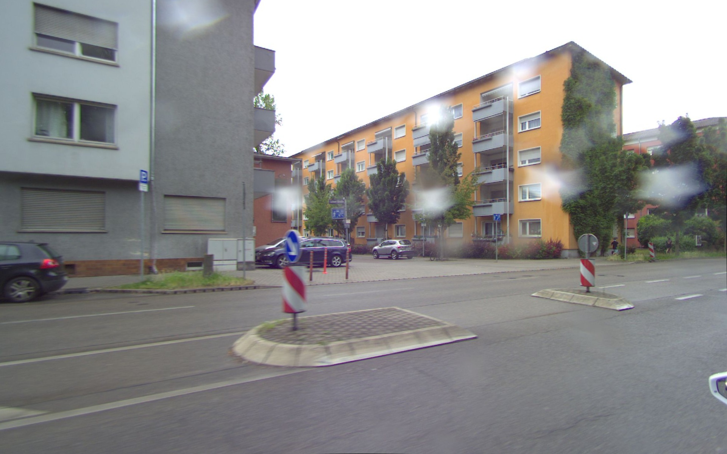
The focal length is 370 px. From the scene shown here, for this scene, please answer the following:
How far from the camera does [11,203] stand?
12419mm

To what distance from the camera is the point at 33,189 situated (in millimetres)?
12781

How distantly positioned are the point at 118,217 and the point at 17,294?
536 centimetres

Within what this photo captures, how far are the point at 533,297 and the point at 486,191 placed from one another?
1085 inches

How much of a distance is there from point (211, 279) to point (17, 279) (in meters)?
4.39

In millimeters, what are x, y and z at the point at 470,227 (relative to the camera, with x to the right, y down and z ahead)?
(9731, -243, 34701)

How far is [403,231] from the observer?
42.1 m

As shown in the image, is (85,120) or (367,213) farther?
(367,213)

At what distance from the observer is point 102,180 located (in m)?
13.7

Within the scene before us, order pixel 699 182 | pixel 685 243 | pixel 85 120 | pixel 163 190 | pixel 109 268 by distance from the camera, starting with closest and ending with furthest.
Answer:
pixel 109 268 → pixel 163 190 → pixel 85 120 → pixel 699 182 → pixel 685 243

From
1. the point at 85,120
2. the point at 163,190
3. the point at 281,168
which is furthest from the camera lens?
the point at 281,168

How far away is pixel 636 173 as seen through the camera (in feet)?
81.5

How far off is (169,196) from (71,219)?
3.23m

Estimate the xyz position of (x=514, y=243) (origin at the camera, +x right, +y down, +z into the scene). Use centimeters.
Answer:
(1128, 98, 2842)

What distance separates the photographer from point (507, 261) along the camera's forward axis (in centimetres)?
2124

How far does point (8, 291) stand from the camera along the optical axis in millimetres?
8802

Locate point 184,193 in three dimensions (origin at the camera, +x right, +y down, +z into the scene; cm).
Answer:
(-741, -141, 1522)

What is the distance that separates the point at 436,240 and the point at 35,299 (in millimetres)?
26458

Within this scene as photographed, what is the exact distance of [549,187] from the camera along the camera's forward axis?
28804mm

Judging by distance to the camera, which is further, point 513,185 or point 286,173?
point 513,185

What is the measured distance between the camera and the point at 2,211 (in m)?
12.3

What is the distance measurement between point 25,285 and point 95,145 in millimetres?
6067

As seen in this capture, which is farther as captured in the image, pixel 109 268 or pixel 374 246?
pixel 374 246
